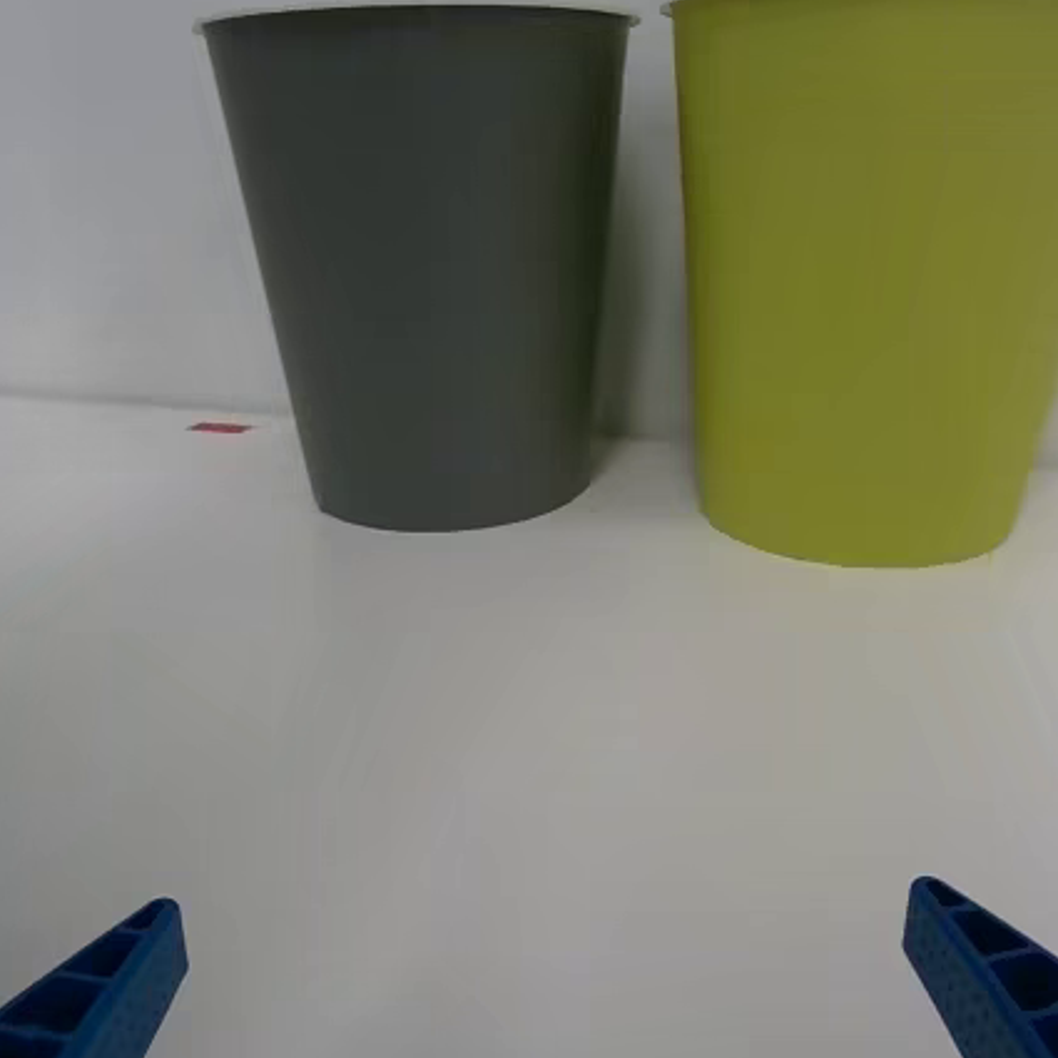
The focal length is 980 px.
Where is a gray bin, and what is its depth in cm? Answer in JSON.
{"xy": [429, 262], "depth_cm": 43.2}
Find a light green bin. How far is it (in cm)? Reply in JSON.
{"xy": [899, 262], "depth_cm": 37.9}
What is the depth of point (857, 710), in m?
0.340
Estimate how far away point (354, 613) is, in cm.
42.1
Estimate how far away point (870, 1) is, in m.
0.336
